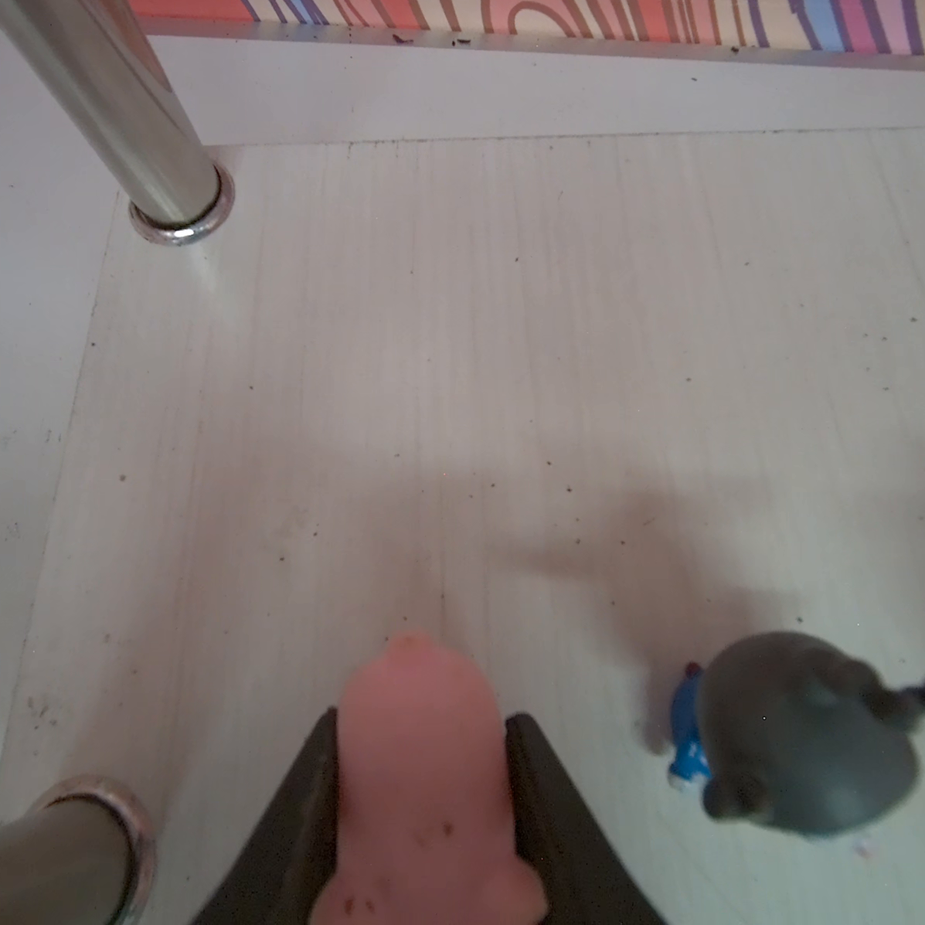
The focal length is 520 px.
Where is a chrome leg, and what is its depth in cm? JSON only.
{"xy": [128, 118], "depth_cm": 12.1}
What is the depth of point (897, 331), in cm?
14.1
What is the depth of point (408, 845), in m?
0.079
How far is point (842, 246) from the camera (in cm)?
15.0
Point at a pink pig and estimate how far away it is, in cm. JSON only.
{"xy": [418, 800], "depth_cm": 8.1}
